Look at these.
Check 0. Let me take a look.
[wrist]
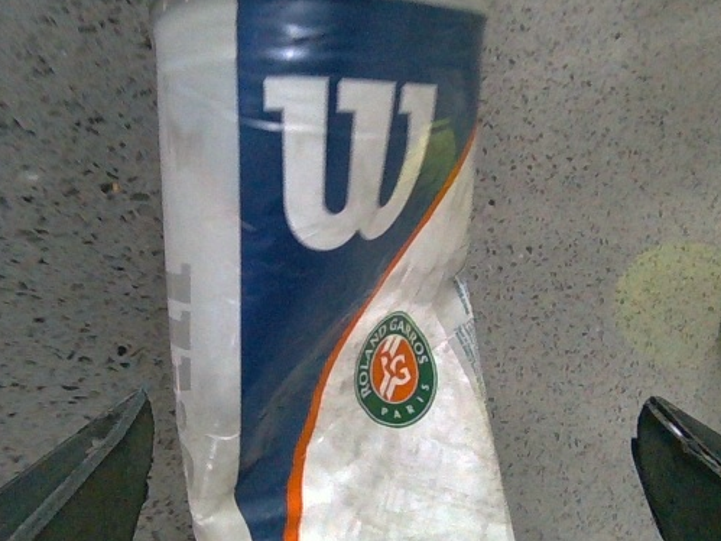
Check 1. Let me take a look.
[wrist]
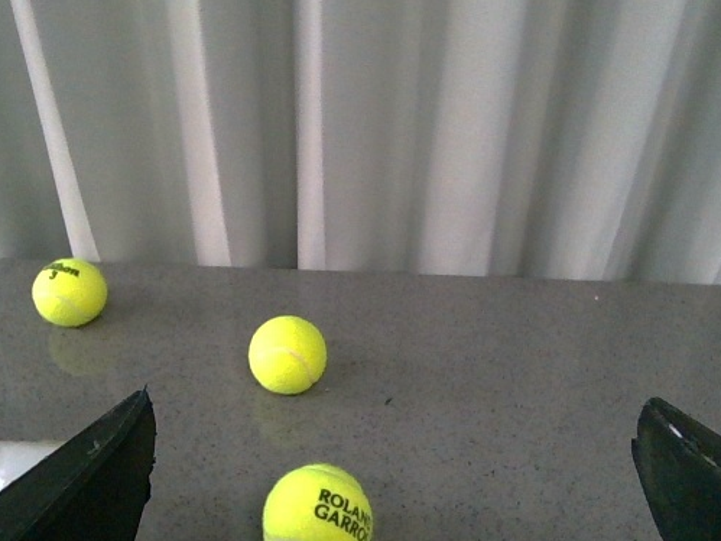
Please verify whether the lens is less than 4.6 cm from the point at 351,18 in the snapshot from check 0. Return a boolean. False
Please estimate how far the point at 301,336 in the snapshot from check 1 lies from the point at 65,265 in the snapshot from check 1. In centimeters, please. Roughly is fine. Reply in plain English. A string stretched from the point at 301,336 in the snapshot from check 1 to the point at 65,265 in the snapshot from check 1 would measure 27 cm.
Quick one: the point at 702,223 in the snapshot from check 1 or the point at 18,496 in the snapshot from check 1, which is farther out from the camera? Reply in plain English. Of the point at 18,496 in the snapshot from check 1 and the point at 702,223 in the snapshot from check 1, the one farther from the camera is the point at 702,223 in the snapshot from check 1.
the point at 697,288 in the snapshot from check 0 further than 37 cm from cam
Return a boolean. False
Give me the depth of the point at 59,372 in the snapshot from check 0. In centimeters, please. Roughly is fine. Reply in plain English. Measured from the camera, the point at 59,372 in the snapshot from check 0 is 14 cm away.
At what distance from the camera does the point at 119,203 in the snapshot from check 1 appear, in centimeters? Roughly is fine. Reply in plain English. Looking through the camera, the point at 119,203 in the snapshot from check 1 is about 70 cm away.
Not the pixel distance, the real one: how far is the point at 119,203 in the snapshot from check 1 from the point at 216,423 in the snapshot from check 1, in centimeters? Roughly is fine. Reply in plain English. The 3D distance between the point at 119,203 in the snapshot from check 1 and the point at 216,423 in the snapshot from check 1 comes to 35 cm.
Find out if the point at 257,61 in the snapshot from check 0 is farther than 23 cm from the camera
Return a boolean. False
